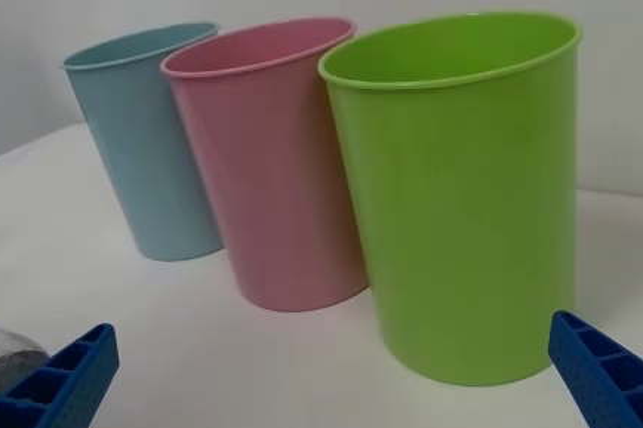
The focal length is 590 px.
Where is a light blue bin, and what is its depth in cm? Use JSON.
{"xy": [135, 122], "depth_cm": 54.9}
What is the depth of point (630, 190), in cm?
57.8
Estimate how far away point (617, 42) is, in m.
0.526
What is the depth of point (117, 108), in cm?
54.4
